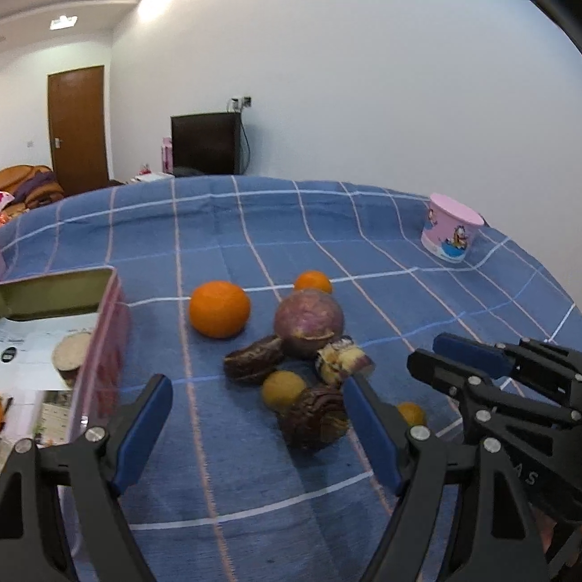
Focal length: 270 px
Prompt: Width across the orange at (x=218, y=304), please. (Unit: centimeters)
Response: 4.4 centimeters

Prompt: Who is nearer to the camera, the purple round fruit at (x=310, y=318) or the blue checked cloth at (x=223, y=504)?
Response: the blue checked cloth

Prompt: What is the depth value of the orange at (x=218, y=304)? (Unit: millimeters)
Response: 190 millimeters

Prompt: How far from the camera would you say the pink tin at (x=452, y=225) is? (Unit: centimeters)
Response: 31.8 centimeters

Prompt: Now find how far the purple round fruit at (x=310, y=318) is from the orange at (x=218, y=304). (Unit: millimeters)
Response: 64 millimeters

